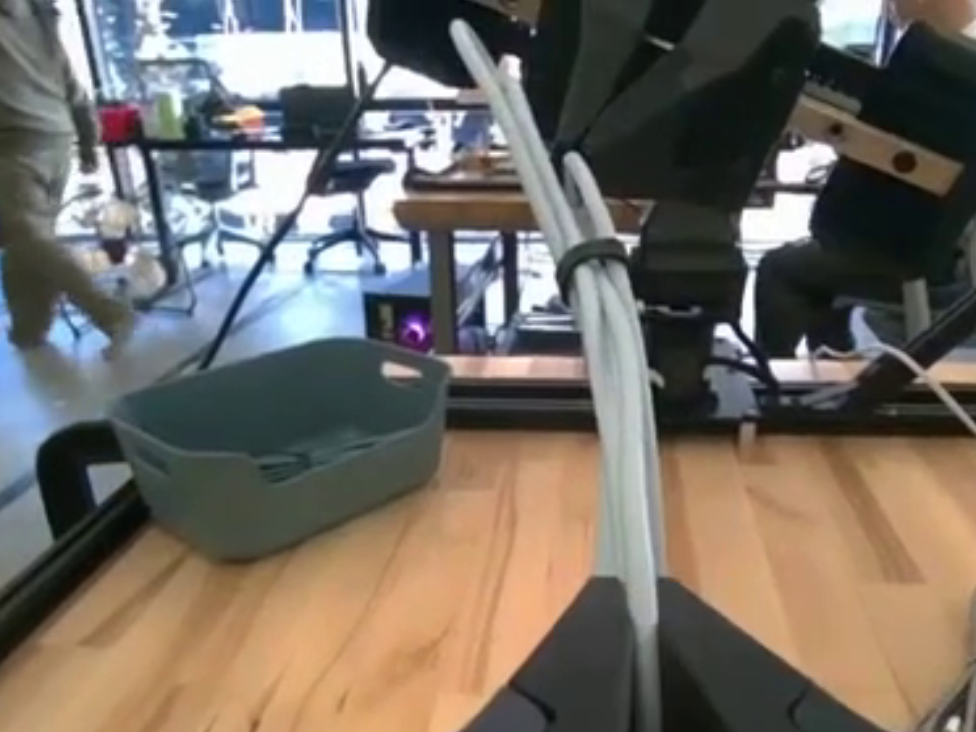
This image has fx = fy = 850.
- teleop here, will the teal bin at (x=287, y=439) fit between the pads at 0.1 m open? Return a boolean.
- false
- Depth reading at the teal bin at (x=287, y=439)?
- roughly 0.648 m
